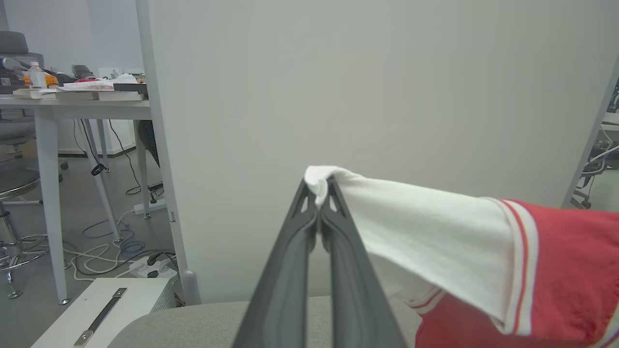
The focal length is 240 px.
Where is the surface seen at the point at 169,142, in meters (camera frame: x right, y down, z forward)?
(-0.358, -0.059, 0.605)

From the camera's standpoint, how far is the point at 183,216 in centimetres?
68.0

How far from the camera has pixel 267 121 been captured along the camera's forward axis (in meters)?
0.59

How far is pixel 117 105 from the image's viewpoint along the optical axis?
643mm

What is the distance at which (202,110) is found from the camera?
0.58 metres

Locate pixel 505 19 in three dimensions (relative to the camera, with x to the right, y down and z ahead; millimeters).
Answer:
(462, -345, 529)

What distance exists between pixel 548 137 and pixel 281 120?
2.420ft

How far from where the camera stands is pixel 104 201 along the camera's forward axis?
1168mm

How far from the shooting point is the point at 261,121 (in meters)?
0.59

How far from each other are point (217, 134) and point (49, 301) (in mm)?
1058

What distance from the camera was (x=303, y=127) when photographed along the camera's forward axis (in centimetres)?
60.1

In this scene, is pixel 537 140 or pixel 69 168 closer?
pixel 537 140

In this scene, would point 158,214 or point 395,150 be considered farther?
point 158,214

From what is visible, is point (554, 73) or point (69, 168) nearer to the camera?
point (554, 73)

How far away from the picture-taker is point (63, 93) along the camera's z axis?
24.13 inches

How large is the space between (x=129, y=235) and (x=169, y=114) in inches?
43.79

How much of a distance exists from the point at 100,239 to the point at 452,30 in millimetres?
1799

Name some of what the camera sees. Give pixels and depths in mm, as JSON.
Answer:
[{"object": "white panel", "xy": [387, 96], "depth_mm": 581}]
